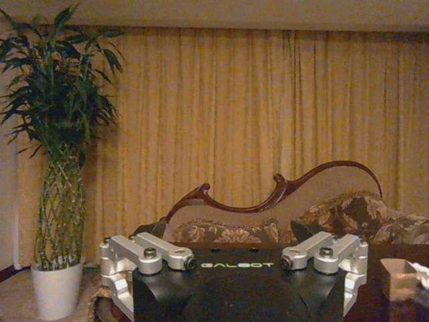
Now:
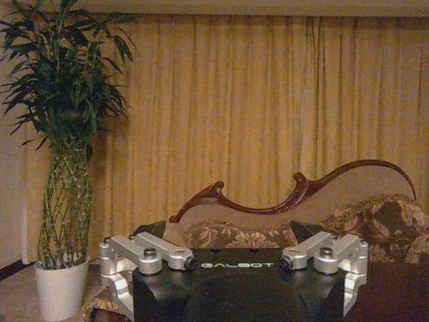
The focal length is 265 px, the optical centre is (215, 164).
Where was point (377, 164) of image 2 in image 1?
[348, 165]
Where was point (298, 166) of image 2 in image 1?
[278, 167]
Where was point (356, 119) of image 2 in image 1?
[330, 123]
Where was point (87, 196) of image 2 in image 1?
[81, 201]
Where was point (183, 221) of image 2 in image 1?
[173, 221]
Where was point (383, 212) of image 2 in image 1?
[351, 207]
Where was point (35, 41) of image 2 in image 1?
[30, 56]
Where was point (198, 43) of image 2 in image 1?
[183, 55]
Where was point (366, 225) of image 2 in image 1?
[337, 219]
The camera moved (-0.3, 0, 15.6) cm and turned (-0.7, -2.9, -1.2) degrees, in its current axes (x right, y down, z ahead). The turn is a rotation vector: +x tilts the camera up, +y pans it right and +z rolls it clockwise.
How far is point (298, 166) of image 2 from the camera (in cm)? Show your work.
Same point in image 1: (278, 167)
Lens distortion: small
Corrected for the turn = (278, 167) rotated by (0.7, 2.9, 1.2) degrees = (292, 165)
Parallax in x = 292 - 298 = -6 px, too small to triangulate
Depth by eye: about 236.5 cm
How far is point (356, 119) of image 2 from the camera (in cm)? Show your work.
Same point in image 1: (330, 123)
Lens distortion: small
Corrected for the turn = (330, 123) rotated by (0.7, 2.9, 1.2) degrees = (347, 121)
Parallax in x = 347 - 356 = -9 px, too small to triangulate
Depth by eye: about 235.4 cm
